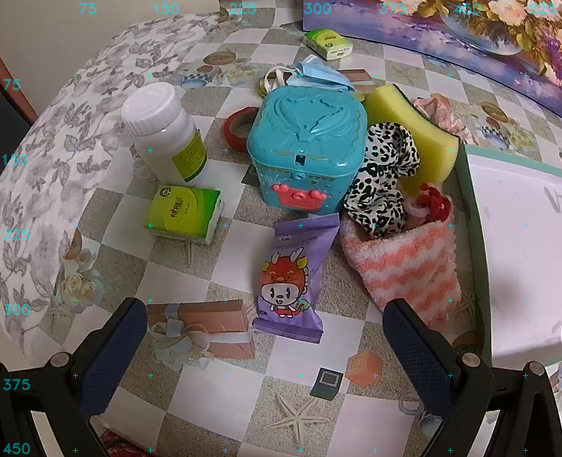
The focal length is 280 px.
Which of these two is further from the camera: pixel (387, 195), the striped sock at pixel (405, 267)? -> pixel (387, 195)
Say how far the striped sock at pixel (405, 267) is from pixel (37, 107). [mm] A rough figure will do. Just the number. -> 1602
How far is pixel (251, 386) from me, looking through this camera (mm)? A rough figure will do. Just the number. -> 193
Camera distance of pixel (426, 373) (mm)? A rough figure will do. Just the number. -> 71
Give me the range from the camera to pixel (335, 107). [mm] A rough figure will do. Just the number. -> 187
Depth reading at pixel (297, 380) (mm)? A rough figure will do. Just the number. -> 194
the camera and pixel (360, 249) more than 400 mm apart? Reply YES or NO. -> NO
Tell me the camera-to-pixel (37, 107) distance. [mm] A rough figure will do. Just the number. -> 887
